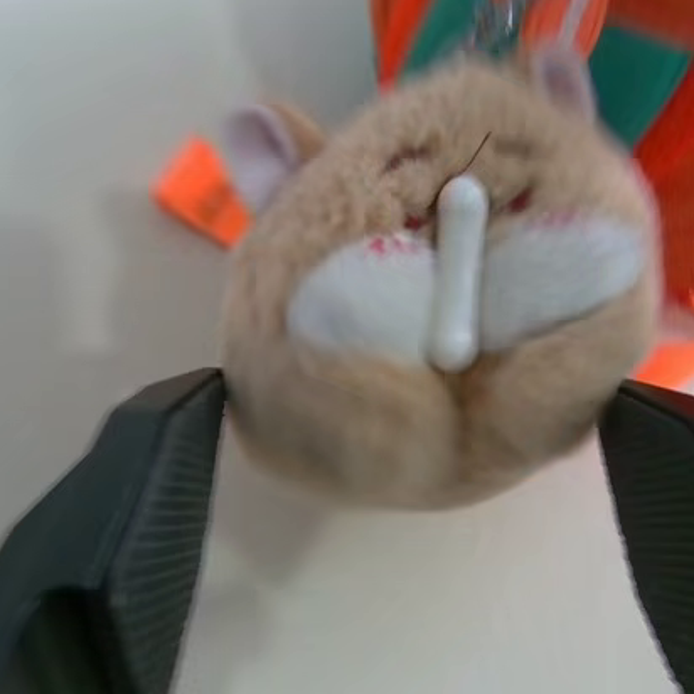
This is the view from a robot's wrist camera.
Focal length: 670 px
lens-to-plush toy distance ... 8.9 cm
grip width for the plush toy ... 6.2 cm
